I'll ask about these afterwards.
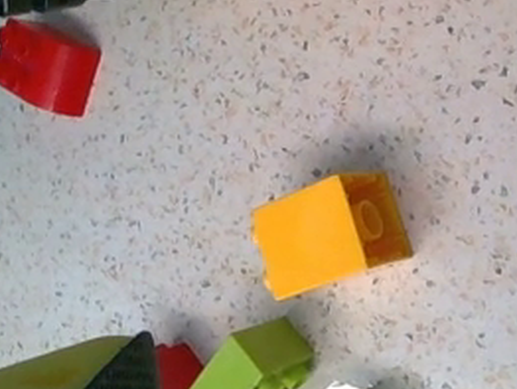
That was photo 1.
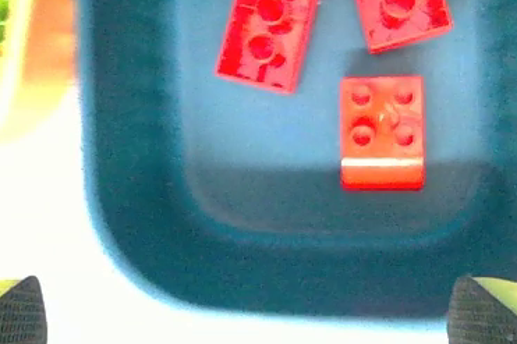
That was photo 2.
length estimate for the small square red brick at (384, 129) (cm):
4
